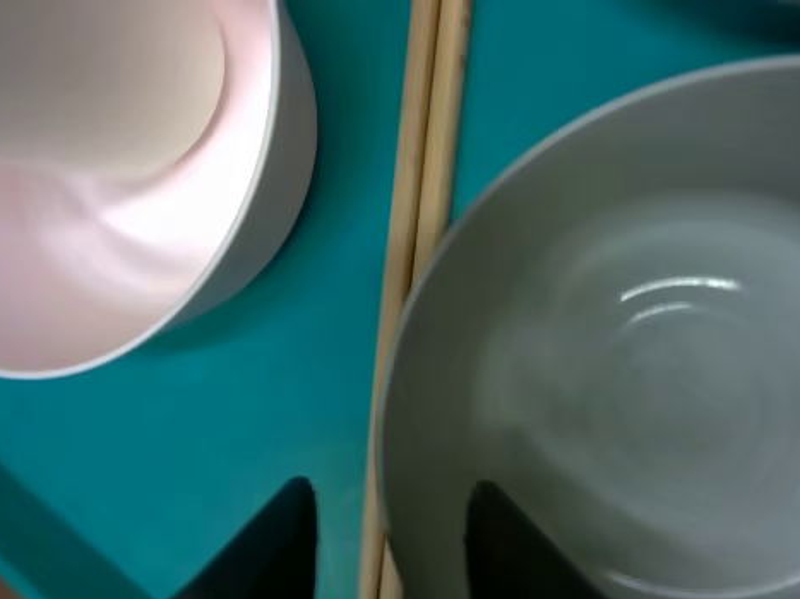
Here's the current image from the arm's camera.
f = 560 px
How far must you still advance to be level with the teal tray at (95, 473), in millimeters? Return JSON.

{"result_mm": 59}

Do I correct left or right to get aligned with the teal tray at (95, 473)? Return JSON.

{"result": "left"}

